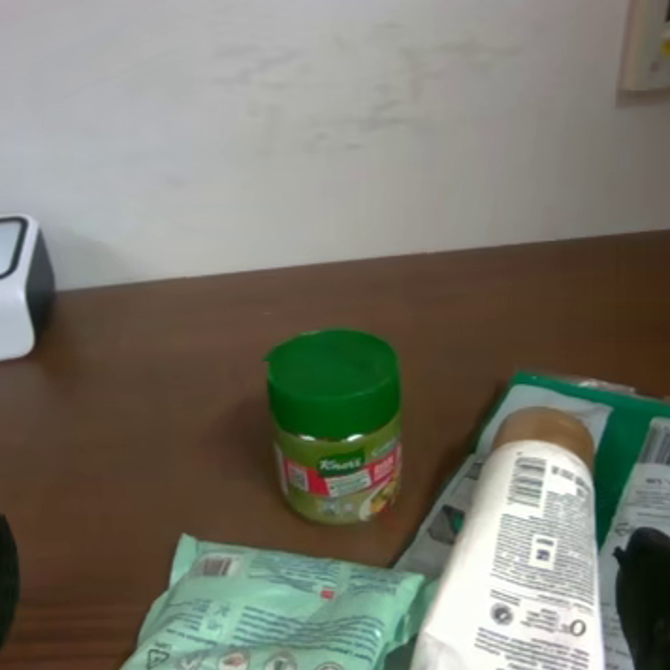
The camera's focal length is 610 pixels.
If rows were numbered upward starting from the bottom edge, which of the green-lidded jar or the pale blue-green packet near (262,612) would be in a higher-numbered row?
1: the green-lidded jar
2: the pale blue-green packet
Answer:
1
If this photo were turned upside down, which would then appear higher in it: the green-lidded jar or the pale blue-green packet near (262,612)?
1: the green-lidded jar
2: the pale blue-green packet
Answer:
2
